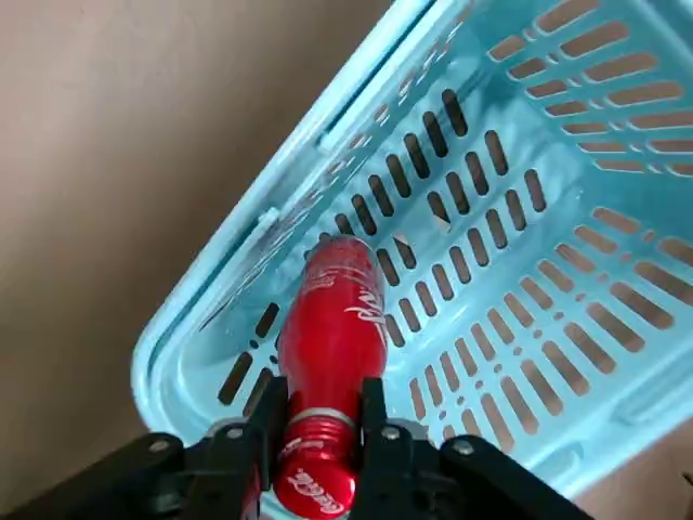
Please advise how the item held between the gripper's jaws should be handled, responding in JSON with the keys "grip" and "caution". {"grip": "Hold it firmly but gently around its narrower section.", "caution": "Avoid squeezing hard, shaking or dropping it, as it may contain a carbonated drink."}
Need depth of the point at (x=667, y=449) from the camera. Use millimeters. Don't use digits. four hundred thirty-one millimetres
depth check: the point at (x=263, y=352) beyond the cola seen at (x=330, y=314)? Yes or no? yes
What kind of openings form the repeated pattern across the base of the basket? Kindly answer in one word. Slots
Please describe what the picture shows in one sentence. A black robotic gripper holds a red bottle with white lettering over a light blue plastic basket, which rests on a brownish surface.
